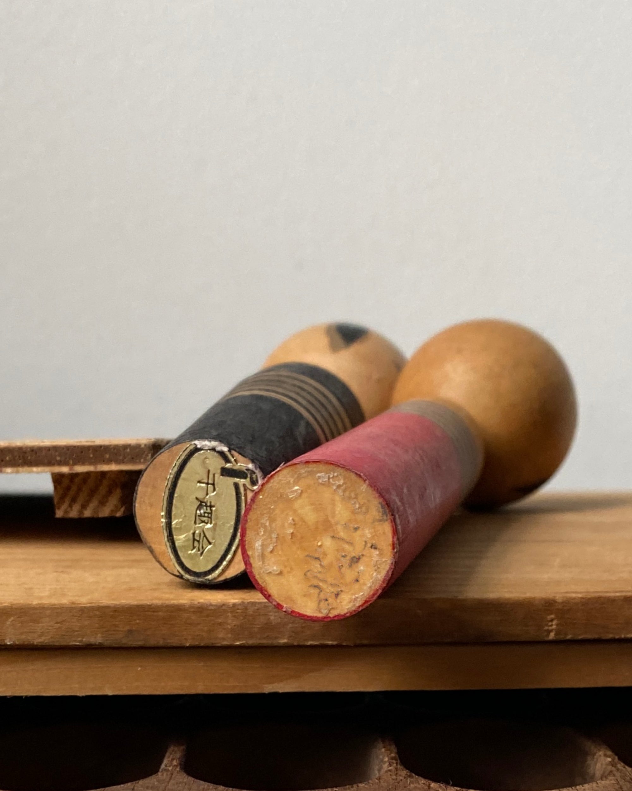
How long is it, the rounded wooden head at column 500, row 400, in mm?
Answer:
51
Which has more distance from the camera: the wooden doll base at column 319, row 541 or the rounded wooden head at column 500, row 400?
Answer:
rounded wooden head
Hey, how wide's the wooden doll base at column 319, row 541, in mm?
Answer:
29
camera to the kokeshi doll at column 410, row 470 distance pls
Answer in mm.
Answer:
275
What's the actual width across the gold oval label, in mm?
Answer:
16
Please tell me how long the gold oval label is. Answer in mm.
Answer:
29
